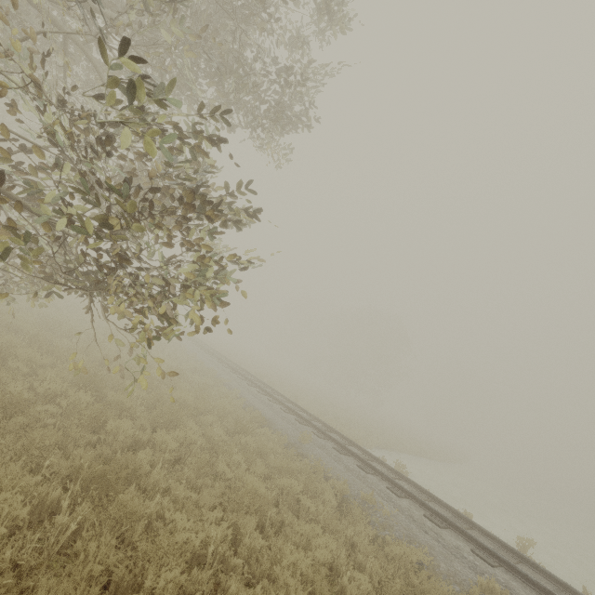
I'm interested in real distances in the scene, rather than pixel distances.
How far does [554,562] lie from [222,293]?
19.0 metres

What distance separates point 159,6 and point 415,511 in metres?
11.7

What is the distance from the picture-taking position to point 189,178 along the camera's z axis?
419 centimetres

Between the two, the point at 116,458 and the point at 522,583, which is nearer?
the point at 116,458

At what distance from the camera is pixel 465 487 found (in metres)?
21.9

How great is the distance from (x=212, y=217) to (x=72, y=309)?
1713 cm

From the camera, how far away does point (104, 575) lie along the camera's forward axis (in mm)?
3164

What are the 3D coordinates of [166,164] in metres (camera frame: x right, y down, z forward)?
(-1.65, -1.68, 3.76)

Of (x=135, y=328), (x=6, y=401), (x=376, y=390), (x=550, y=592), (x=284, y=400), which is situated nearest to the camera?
(x=135, y=328)

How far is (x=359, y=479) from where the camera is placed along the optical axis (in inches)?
361

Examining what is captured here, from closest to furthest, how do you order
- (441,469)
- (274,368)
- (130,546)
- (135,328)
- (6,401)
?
(130,546) < (135,328) < (6,401) < (441,469) < (274,368)

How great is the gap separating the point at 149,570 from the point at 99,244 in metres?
3.74

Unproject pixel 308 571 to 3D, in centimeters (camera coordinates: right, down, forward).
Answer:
(15, 393, 427)

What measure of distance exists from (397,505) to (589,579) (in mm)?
12956

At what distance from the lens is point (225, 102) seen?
7211 mm

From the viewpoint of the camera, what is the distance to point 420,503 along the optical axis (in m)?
8.58

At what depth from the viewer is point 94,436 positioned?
5727 millimetres

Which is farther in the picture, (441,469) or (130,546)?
(441,469)

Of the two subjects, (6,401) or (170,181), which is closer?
(170,181)

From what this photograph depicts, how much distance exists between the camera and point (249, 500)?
556 cm

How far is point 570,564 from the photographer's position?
14.0 m
